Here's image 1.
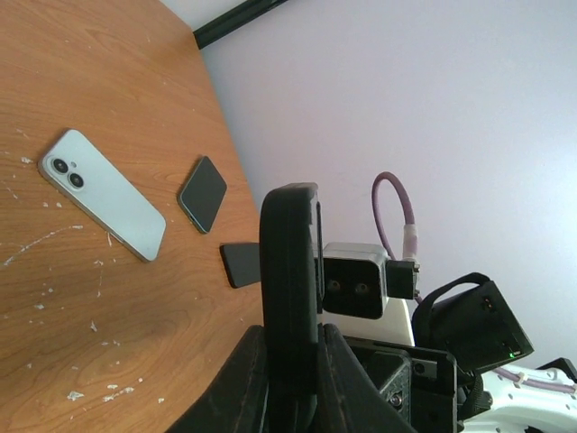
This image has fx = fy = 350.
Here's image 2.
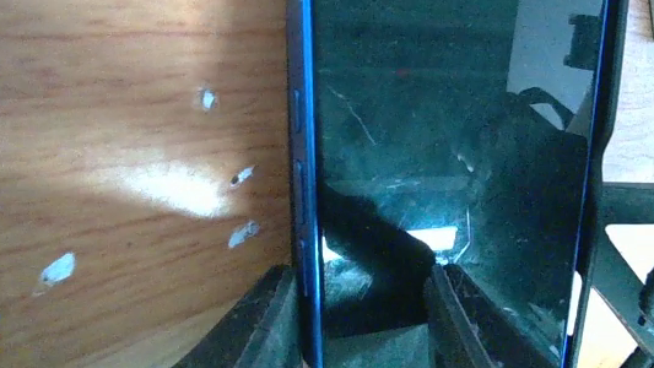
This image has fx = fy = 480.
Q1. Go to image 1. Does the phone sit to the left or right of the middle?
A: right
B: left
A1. B

